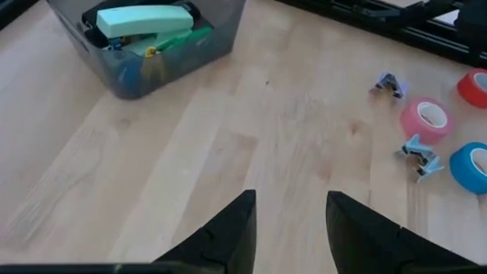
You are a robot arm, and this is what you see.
(1) Reading the image line by line, starting at the top like a page of text, which of the pink roll located at (425, 118) or the blue roll located at (478, 166) comes later? Return JSON.
Solution: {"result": "the blue roll"}
(2) To guide a person at the camera from the pale green stapler located at (146, 21) to the blue roll located at (478, 166), do I say go right or left? Return JSON.
Solution: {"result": "right"}
(3) Suppose the picture is reflected across a vertical line. Would the pale green stapler located at (146, 21) then sit to the left or right of the pink roll located at (425, 118)? Return JSON.
Solution: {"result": "right"}
(4) From the camera's view, which side of the gripper, right or left, is opposite the side the pink roll located at (425, 118) is on? Return JSON.
Solution: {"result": "left"}
(5) A vertical line starts at the photo's centre and slides sideways. To reach a side edge without ever crossing the blue roll located at (478, 166), which way should it slide, right or left? Return JSON.
Solution: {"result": "left"}
